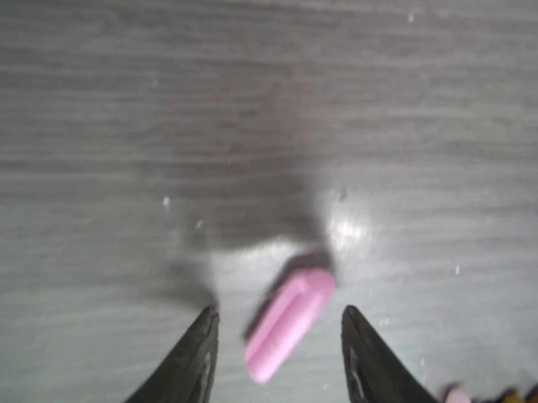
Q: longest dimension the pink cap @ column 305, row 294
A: close to 0.057 metres
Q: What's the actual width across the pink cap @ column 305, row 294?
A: I'd say 0.018 metres.
